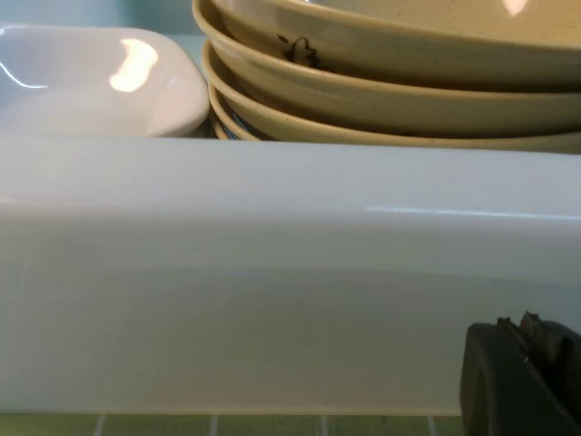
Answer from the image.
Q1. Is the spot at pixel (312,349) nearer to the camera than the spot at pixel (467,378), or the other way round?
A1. The spot at pixel (467,378)

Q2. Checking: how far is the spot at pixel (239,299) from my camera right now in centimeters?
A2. 15.4 centimeters

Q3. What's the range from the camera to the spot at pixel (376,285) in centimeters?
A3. 14.9 centimeters

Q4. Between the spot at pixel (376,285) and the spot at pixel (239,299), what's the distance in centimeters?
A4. 3.8 centimeters

